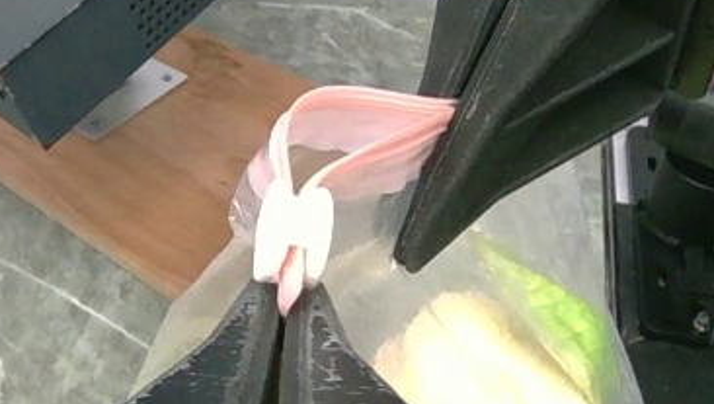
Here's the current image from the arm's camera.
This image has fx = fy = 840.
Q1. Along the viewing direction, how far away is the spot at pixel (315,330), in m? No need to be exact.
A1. Around 0.11 m

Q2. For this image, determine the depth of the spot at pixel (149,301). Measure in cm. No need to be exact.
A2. Around 53 cm

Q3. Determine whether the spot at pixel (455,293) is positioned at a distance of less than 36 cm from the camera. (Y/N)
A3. Y

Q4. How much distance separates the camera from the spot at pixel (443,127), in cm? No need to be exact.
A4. Around 18 cm

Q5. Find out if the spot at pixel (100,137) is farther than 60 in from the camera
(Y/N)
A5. N

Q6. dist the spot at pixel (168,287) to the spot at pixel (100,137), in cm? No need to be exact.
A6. Around 16 cm

